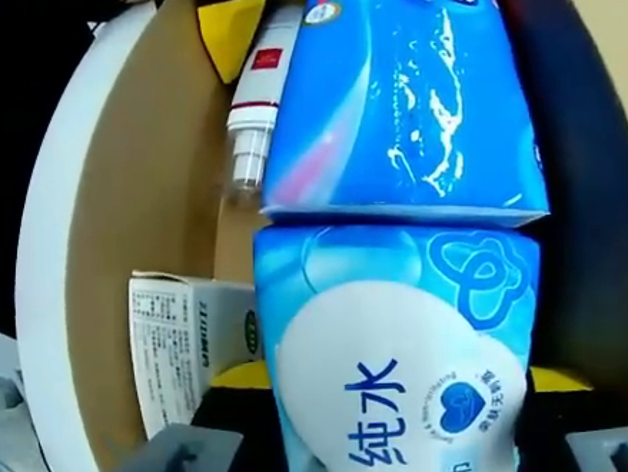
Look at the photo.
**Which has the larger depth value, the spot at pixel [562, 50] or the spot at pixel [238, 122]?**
spot at pixel [238, 122]

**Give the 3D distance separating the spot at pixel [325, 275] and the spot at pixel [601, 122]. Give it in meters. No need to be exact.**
0.10

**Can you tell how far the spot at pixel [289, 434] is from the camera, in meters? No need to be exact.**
0.08

